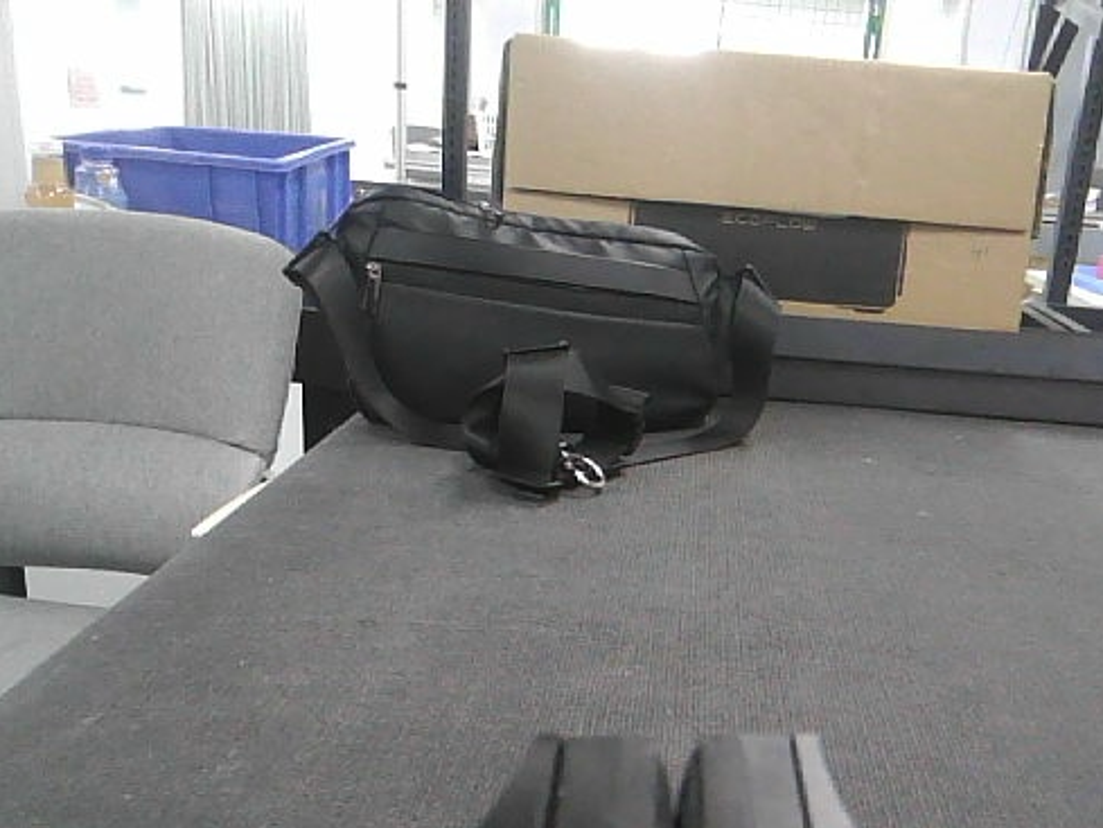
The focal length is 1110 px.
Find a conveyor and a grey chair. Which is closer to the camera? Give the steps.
Conveyor: at (1043, 680), depth ≈ 50.7 cm
Grey chair: at (107, 384), depth ≈ 122.4 cm
Compare the depths: 50.7 < 122.4
Closer to the camera: conveyor
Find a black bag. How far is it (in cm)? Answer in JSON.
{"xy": [535, 316], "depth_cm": 81.3}
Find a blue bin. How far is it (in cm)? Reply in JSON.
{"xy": [210, 179], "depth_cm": 146.6}
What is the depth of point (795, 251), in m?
0.959
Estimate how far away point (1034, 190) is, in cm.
95.5
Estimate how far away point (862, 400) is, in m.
0.973
